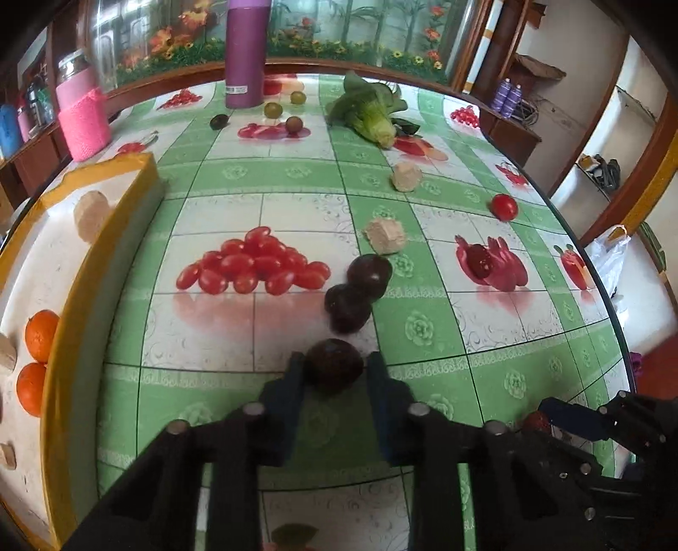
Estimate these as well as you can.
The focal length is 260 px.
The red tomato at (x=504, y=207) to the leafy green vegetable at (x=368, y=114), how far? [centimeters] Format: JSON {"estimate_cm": 18.8}
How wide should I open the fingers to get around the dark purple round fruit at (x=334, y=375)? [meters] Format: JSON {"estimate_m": 0.027}
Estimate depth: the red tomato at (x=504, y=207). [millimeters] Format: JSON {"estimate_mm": 224}
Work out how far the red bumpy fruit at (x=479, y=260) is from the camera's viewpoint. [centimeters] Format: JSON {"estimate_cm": 17.9}
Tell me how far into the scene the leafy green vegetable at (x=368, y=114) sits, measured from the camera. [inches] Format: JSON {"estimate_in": 10.0}
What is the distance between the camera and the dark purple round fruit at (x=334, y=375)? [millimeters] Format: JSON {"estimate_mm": 110}
